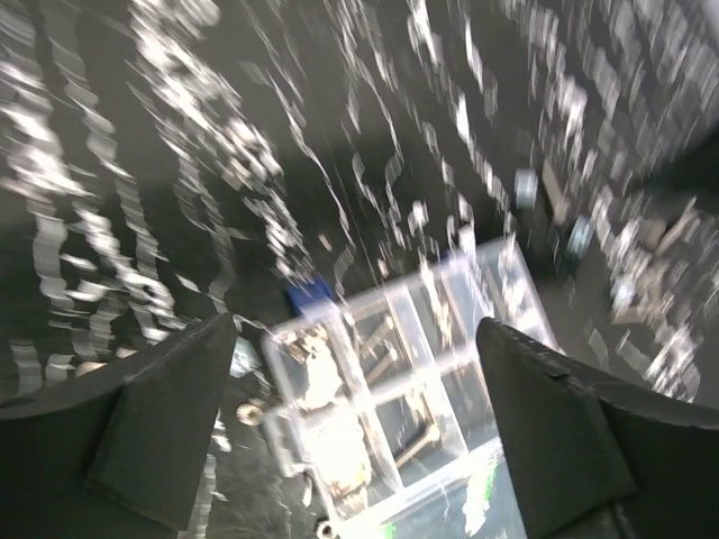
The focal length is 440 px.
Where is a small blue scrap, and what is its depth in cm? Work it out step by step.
Pixel: (310, 292)
Endpoints: (291, 302), (330, 286)
Size in pixels = sqrt((330 - 291)**2 + (302 - 286)**2) = 42 px
Actual size ~ 2.9 cm
Depth = focal length * actual size / size in pixels = 440 * 2.9 / 42 = 30.4 cm
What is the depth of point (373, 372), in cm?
32.7
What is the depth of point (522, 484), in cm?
11.2
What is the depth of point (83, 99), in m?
0.298
